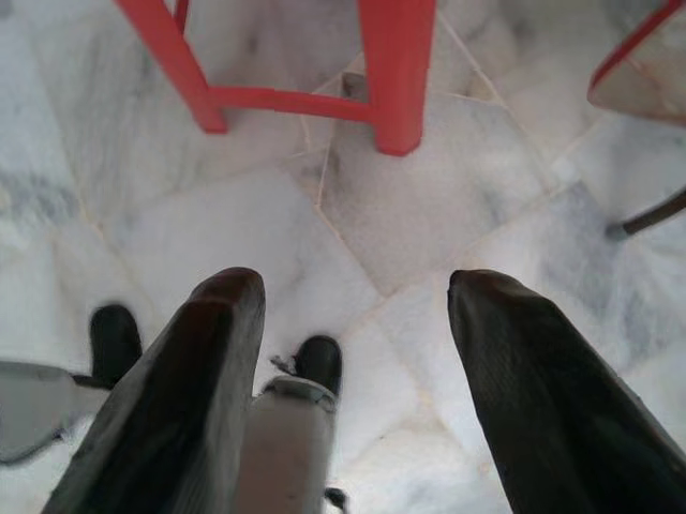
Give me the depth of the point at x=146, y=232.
25.7 inches
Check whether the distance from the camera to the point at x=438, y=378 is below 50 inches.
yes
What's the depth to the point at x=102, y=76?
26.2 inches
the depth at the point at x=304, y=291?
25.1 inches
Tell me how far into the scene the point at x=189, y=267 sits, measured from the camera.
25.5 inches
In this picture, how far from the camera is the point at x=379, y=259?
24.9 inches
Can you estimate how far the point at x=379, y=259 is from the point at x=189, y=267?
11.3 inches
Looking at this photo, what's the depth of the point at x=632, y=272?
24.3 inches
